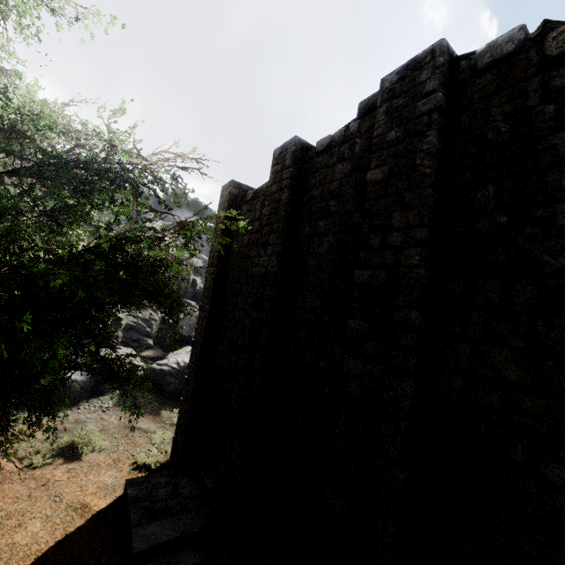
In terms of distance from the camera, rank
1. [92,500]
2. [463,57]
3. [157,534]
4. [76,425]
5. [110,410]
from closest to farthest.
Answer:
[463,57] → [157,534] → [92,500] → [76,425] → [110,410]

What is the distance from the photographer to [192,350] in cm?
1277

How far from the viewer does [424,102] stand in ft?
15.9

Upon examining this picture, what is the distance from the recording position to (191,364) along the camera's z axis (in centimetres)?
1253

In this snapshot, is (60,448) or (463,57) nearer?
(463,57)

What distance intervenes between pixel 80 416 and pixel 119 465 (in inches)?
179

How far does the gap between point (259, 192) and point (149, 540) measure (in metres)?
11.3

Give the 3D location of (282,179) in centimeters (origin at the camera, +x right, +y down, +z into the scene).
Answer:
(1, -310, 851)

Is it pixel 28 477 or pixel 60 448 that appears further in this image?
pixel 60 448

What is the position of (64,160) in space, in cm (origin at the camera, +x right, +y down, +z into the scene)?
(-274, -153, 354)

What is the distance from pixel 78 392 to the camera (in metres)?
15.3

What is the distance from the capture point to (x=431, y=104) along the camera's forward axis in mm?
4730

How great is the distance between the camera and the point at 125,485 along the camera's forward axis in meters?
9.94

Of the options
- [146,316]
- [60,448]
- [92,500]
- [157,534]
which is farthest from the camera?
[146,316]

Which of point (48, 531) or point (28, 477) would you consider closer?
point (48, 531)

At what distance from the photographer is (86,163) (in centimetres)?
373

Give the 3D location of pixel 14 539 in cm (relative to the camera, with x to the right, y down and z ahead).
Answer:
(-731, 702, 771)

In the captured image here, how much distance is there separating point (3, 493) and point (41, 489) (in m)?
0.94

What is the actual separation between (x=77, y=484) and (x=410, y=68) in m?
15.5

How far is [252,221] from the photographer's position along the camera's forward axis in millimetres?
10797

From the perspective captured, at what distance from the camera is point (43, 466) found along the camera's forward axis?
10.5 m

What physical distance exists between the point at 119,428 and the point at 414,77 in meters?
17.5

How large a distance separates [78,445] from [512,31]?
17.4 meters
